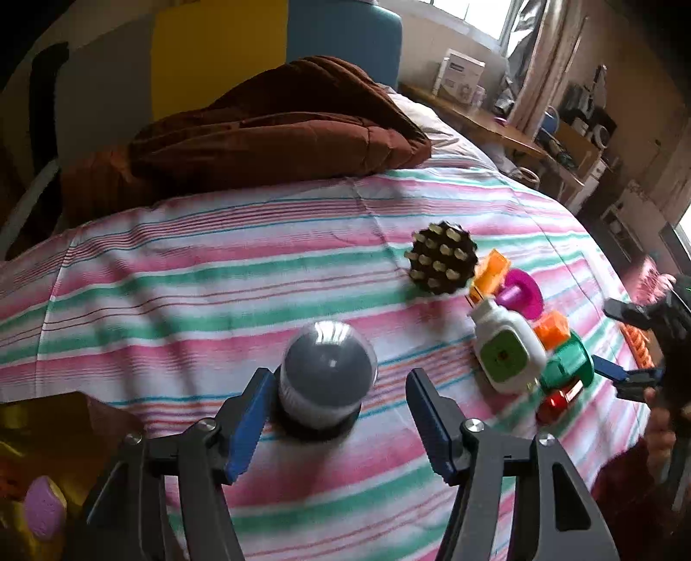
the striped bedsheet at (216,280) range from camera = 19.6 cm
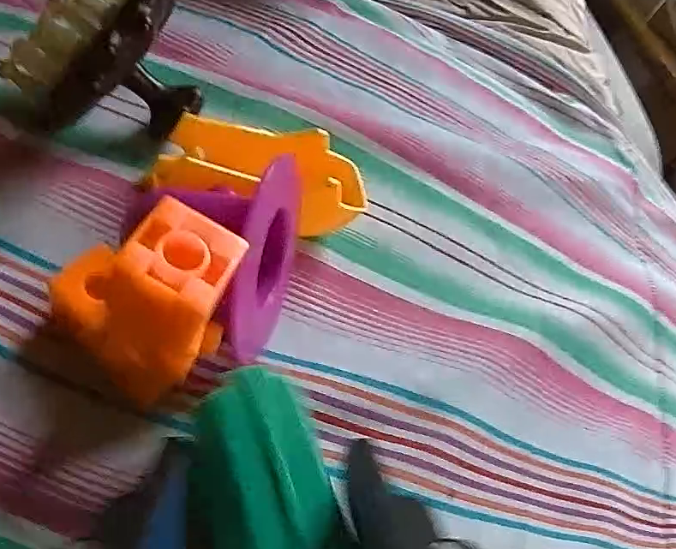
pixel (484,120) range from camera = 28.1 cm
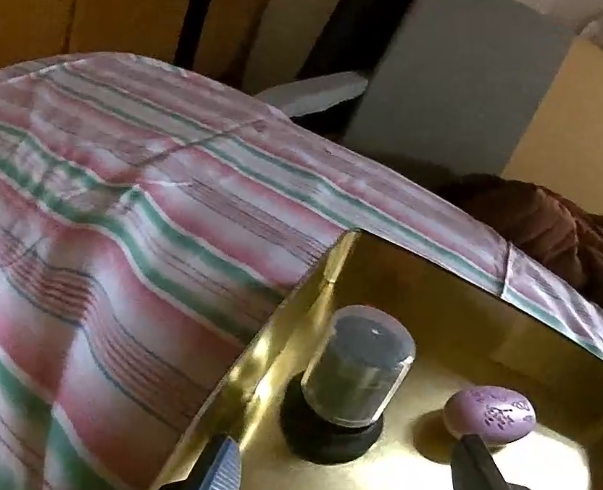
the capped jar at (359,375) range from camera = 19.2 cm
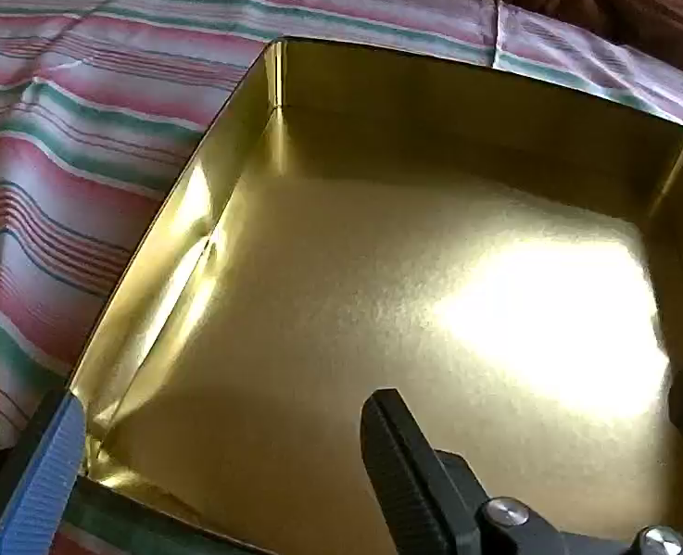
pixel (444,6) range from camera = 47.4 cm
